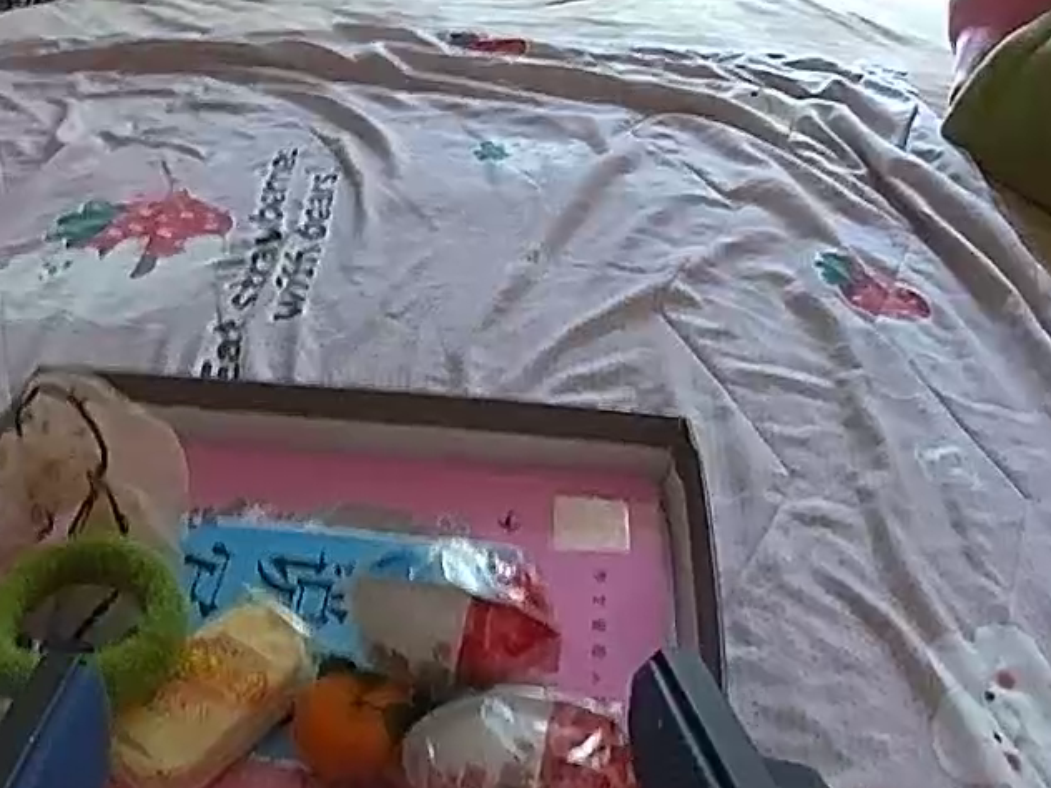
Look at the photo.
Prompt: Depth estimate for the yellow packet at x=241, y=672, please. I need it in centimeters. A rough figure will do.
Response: About 33 centimeters

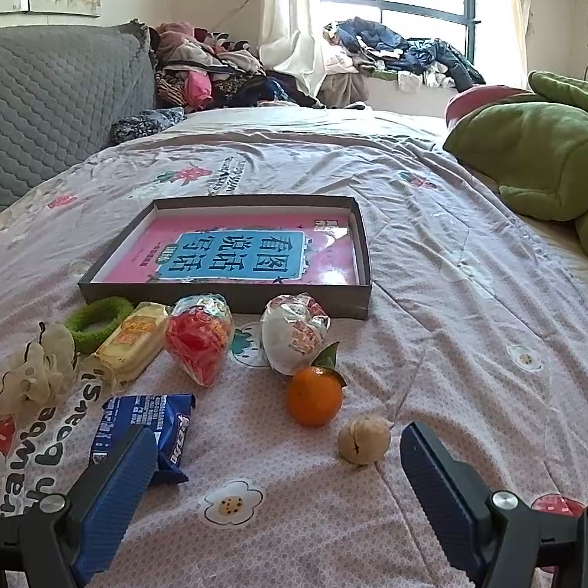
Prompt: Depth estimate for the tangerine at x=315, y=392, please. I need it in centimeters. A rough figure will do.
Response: About 22 centimeters

